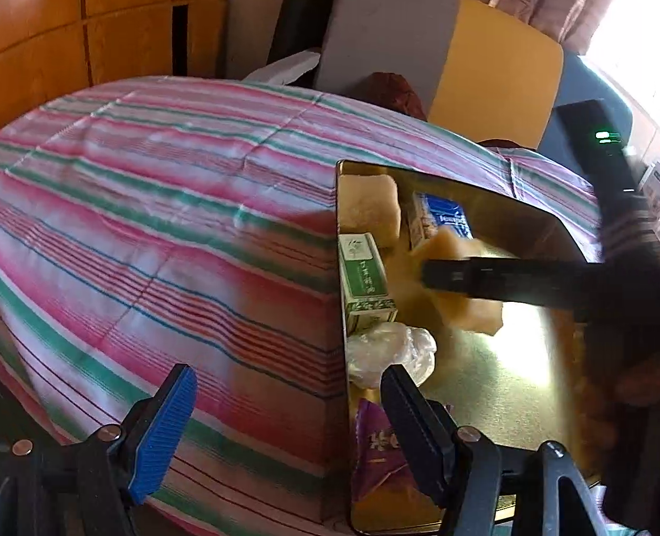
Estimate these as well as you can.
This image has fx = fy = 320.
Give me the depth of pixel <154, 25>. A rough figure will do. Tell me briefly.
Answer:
Close to 680 millimetres.
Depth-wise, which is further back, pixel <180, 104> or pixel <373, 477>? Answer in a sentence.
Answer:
That would be pixel <180, 104>.
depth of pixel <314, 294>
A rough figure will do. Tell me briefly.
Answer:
Looks like 235 millimetres.
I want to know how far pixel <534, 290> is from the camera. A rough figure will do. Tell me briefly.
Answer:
Maybe 121 millimetres.
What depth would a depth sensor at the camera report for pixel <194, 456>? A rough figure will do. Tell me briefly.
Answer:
142 millimetres or so.
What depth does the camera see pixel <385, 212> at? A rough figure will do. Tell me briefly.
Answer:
Close to 248 millimetres.
